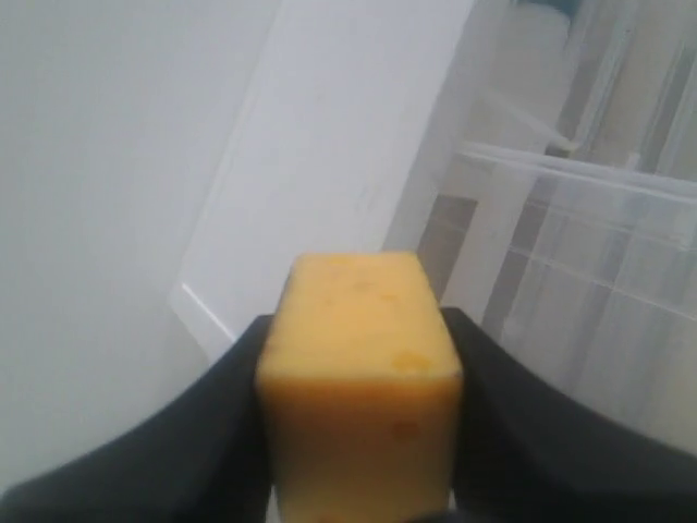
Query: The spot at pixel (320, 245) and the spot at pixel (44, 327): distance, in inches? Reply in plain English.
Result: distance from the spot at pixel (320, 245) to the spot at pixel (44, 327) is roughly 9.7 inches
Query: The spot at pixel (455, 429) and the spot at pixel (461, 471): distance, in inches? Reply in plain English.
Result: distance from the spot at pixel (455, 429) to the spot at pixel (461, 471) is roughly 0.2 inches
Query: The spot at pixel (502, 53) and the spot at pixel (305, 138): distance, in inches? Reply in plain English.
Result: distance from the spot at pixel (502, 53) to the spot at pixel (305, 138) is roughly 4.9 inches
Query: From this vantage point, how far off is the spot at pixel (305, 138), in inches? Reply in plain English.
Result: The image puts the spot at pixel (305, 138) at a depth of 12.7 inches.
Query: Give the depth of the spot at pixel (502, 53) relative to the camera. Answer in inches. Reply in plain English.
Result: From the viewpoint of this photo, the spot at pixel (502, 53) is 9.8 inches away.
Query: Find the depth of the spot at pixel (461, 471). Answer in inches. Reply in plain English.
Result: From the lens, the spot at pixel (461, 471) is about 3.0 inches away.
